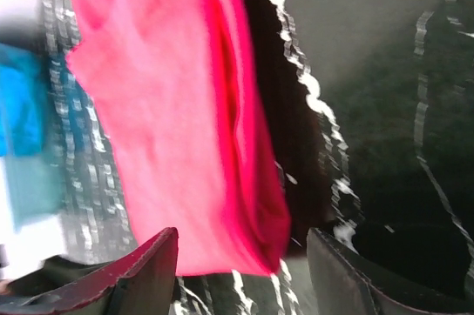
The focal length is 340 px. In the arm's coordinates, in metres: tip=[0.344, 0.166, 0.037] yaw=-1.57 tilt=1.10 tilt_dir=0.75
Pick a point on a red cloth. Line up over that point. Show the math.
Red cloth: at (162, 58)
Going straight down, the gripper lands at: (242, 236)
Offset right in the picture ≈ -0.066 m
Offset up in the picture ≈ 0.086 m
Picture right, in the arm's axes = (cos(yaw), sin(yaw)) = (cos(-1.57), sin(-1.57)) = (0.001, -1.000)
Picture up, in the arm's axes = (-sin(yaw), cos(yaw)) = (1.000, 0.001)
Move = offset right × picture right + offset up × picture up = -0.066 × (0.001, -1.000) + 0.086 × (1.000, 0.001) = (0.086, 0.066) m
Goal = tip + move = (0.344, 0.166) + (0.086, 0.066) = (0.430, 0.232) m
Length of the move = √(0.086² + 0.066²) = 0.108 m
Lined up before moving (within 0.02 m)? 0.108 ≥ 0.02, so no
